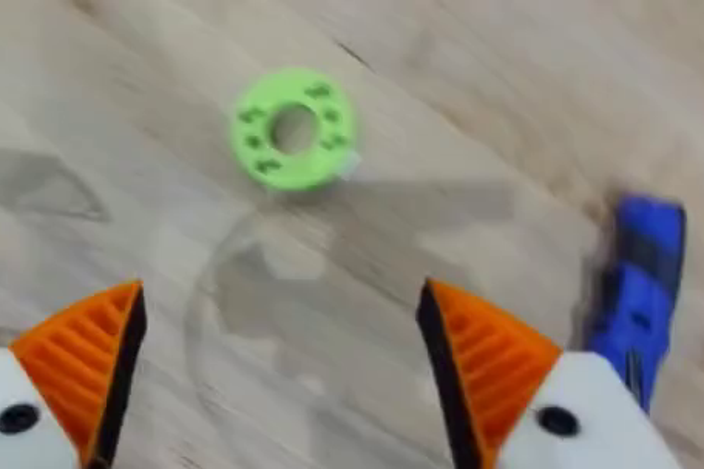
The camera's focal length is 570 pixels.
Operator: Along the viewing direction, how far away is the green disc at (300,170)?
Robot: The depth is 0.410 meters.
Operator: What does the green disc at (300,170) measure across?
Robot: 0.089 meters
